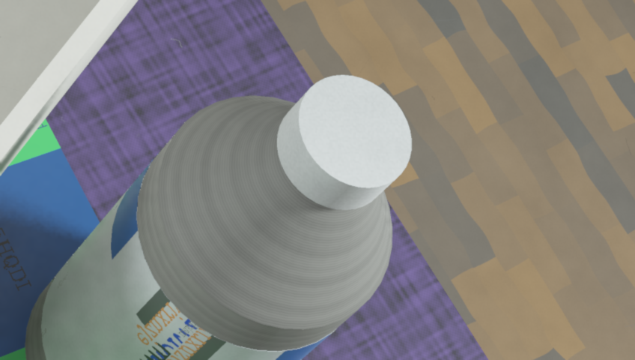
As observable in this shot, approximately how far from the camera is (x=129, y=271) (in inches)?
23.89

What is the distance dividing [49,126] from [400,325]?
0.126 meters

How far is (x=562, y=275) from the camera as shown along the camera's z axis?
5.119 feet

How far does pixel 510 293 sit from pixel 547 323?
1.23 inches

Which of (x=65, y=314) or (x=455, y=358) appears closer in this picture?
(x=65, y=314)

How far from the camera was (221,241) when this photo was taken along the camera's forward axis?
1.900 ft

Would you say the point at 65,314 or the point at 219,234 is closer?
the point at 219,234

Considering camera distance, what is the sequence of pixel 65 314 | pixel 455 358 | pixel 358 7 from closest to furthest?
pixel 65 314, pixel 455 358, pixel 358 7

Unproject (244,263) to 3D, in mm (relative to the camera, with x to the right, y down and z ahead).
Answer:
(-18, 21, 579)

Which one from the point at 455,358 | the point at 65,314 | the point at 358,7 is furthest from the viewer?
the point at 358,7

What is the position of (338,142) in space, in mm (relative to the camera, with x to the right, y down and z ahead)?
(5, -9, 561)

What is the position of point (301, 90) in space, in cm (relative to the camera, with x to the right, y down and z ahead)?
(-0.5, -2.9, 75.7)

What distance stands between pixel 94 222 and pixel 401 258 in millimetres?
103

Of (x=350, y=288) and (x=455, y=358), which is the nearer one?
(x=350, y=288)

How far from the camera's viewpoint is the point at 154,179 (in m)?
0.595

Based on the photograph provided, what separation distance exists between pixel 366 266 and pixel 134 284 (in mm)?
61

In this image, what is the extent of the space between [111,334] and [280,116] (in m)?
0.084

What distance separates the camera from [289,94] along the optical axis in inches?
29.70

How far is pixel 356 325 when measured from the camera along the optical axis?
0.728 metres

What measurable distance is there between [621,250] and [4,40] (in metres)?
0.931

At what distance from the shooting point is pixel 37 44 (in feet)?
2.358

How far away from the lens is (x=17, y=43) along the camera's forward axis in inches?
28.18

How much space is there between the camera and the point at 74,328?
0.641 metres
